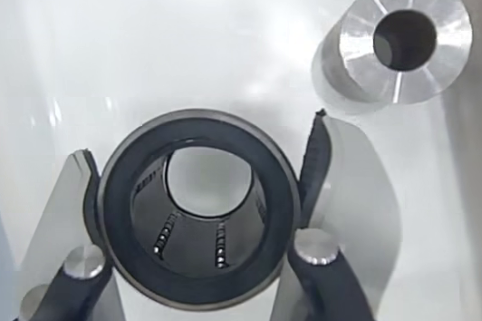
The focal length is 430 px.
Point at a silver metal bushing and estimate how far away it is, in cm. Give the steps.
Location: (395, 48)
Endpoints: (350, 6), (447, 86)
Size in pixels = √((447 − 350)² + (86 − 6)²) = 126 px
Physical size ≈ 3.8 cm
Distance = focal length × physical size / size in pixels = 430 × 3.8 / 126 = 13.0 cm
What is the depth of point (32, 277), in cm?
9.1
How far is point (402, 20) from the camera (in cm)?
13.0
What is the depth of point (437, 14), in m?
0.125
